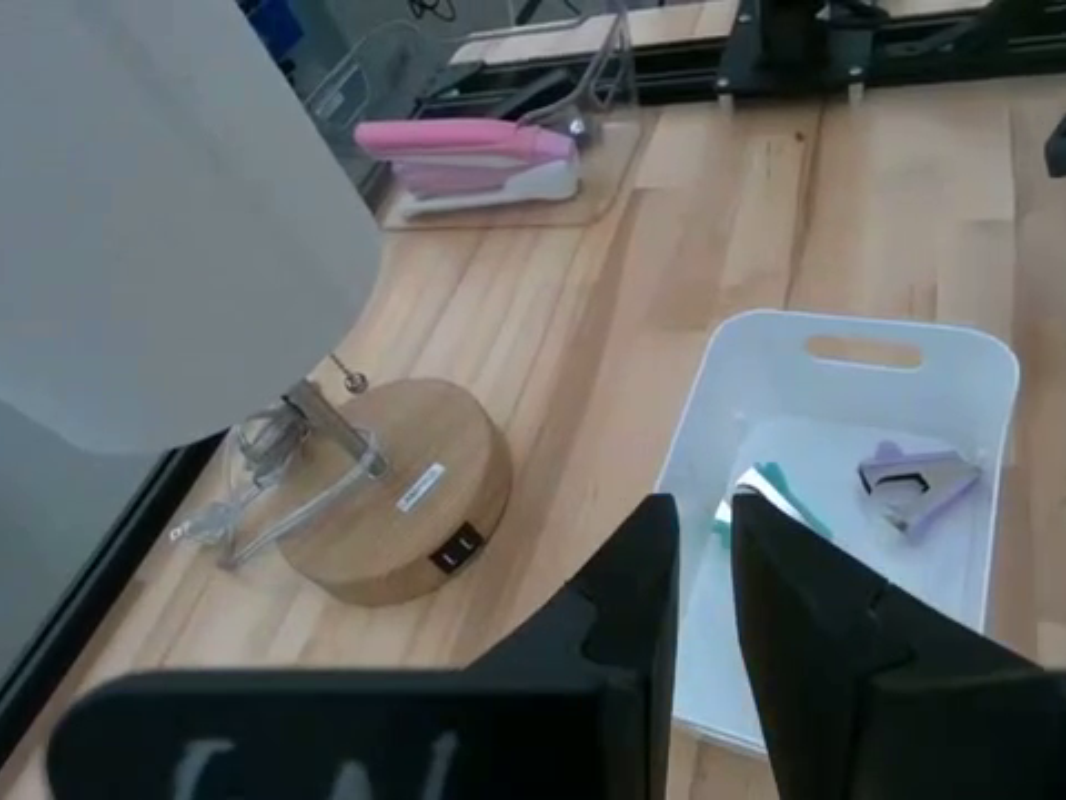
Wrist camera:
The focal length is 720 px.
To slide the purple staple remover away from the centre of the photo, which side of it should I push, left or right?
=> left
If the purple staple remover slid sideways at a constant speed, which way, right or left, would get it out of the photo sooner?
=> right
